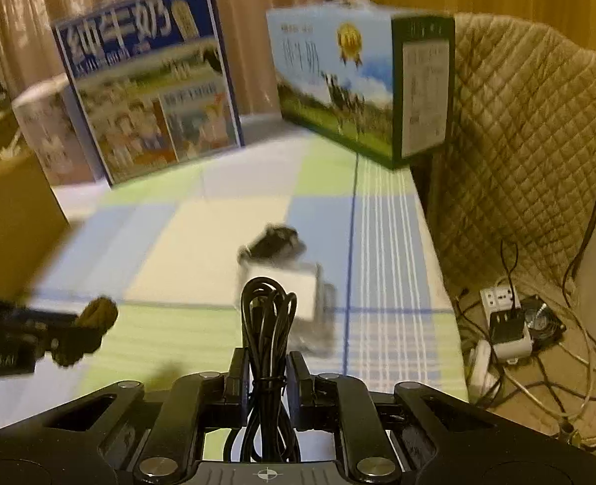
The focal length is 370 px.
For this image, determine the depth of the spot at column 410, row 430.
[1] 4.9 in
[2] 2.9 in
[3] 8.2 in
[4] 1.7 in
2
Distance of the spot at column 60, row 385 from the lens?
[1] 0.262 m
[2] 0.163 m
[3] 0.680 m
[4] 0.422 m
1
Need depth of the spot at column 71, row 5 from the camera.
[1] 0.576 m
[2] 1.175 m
2
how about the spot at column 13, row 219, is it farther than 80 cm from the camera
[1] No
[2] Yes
1
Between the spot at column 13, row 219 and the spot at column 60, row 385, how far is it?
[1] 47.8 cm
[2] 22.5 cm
2
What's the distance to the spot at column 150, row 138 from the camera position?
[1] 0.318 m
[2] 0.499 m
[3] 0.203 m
2
